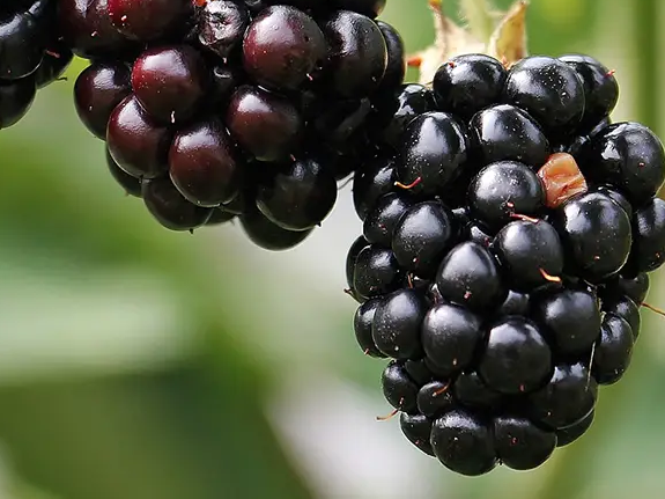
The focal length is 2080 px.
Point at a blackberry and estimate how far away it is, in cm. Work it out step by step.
Position in the image: (504, 252)
Edge pixels: (480, 472), (518, 60)
Apparent size = sqrt((518 - 480)**2 + (472 - 60)**2) = 414 px
Actual size ~ 2.4 cm
Depth = focal length * actual size / apparent size = 2080 * 2.4 / 414 = 12.1 cm
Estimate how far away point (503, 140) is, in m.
0.123
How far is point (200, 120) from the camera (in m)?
0.125
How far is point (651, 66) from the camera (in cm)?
16.5
